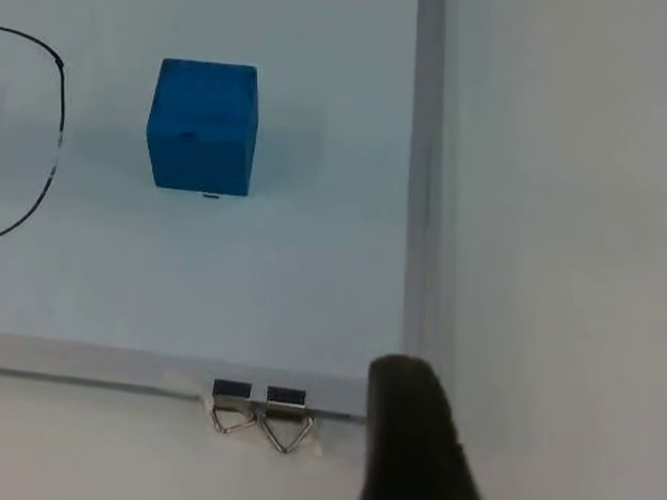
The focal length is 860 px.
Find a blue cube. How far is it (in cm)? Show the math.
Pixel: (201, 125)
Edges: (195, 191), (209, 62)
Apparent size = √((209 - 195)² + (191 - 62)²) = 130 px
Real size ≈ 6.8 cm
Depth = focal length · real size / apparent size = 860 · 6.8 / 130 = 45.0 cm
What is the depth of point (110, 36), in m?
0.521
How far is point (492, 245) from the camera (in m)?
0.438
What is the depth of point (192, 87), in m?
0.432
